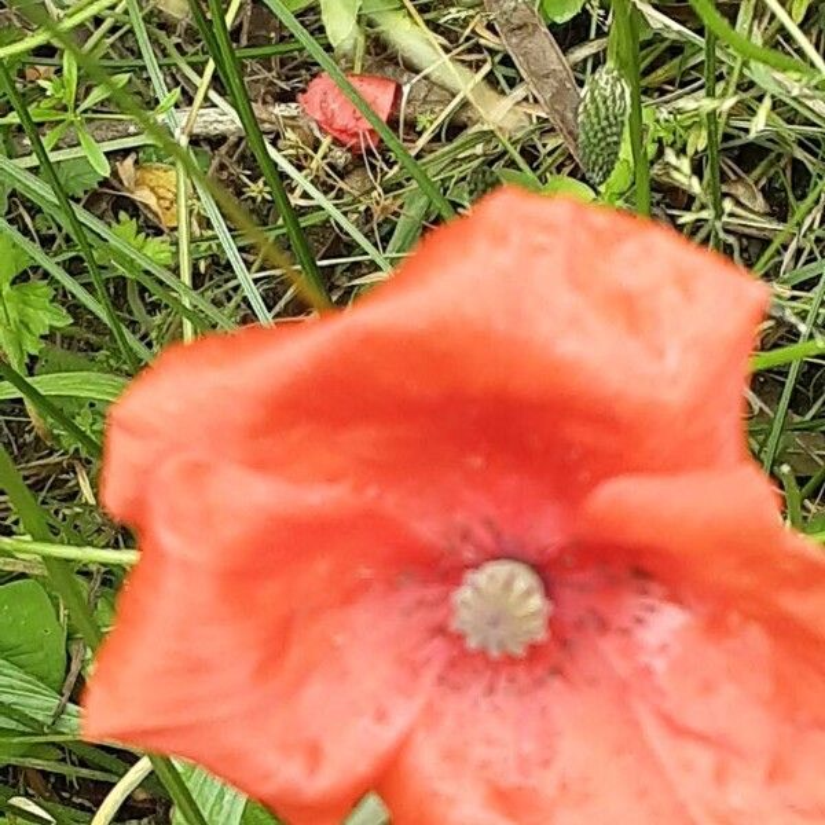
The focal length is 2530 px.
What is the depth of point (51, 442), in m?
0.34
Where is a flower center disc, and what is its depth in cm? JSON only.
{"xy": [501, 608], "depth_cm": 23.1}
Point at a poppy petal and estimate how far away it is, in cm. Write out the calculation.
Pixel: (472, 371)
Edges: (109, 437), (758, 316)
Size in the image = sqrt((758 - 109)^2 + (437 - 316)^2) = 660 px
Real size ≈ 5.4 cm
Depth = focal length * real size / size in the image = 2530 * 5.4 / 660 = 20.7 cm
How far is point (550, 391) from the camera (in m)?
0.21
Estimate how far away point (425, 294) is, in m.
0.20
